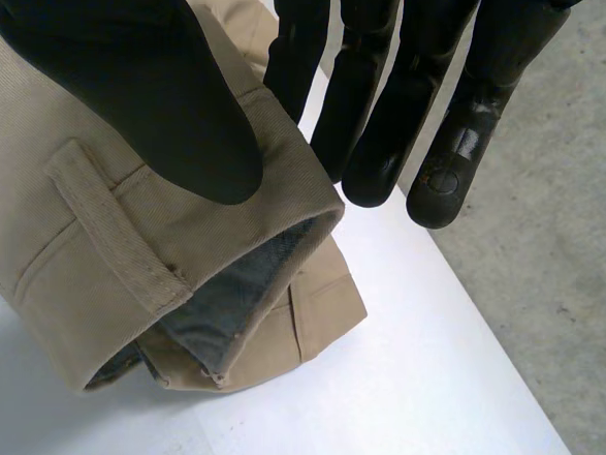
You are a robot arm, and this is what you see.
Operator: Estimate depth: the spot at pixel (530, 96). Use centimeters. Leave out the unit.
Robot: 58.2
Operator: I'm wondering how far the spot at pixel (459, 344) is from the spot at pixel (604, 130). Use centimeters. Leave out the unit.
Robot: 35.6
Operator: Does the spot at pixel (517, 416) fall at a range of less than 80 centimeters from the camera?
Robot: yes
